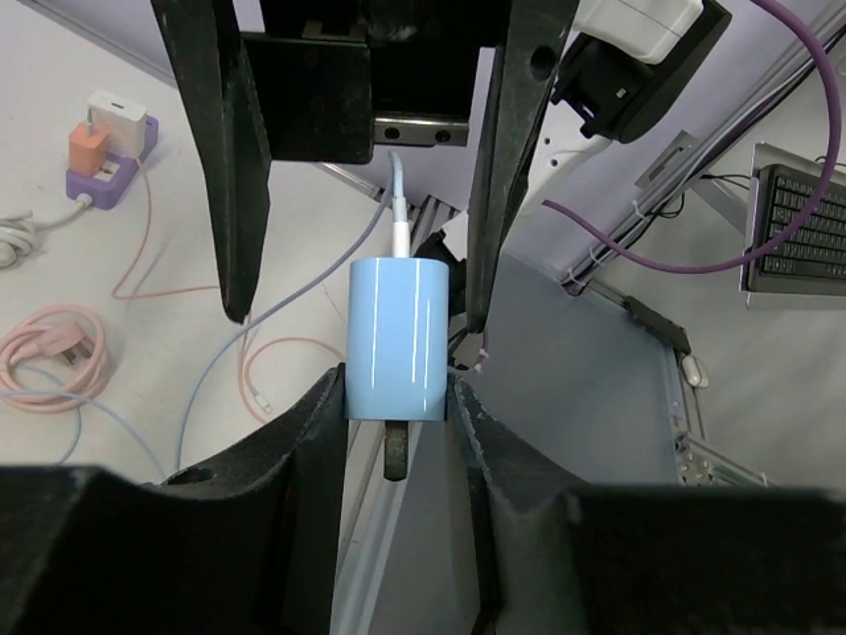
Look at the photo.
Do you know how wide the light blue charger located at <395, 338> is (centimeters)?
About 2.6 centimeters.
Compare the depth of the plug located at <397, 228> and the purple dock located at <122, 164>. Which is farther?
The purple dock.
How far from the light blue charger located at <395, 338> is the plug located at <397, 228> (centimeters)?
About 4.1 centimeters.
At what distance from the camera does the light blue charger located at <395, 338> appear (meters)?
About 0.130 meters.
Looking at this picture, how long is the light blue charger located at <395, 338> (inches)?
About 1.6 inches.
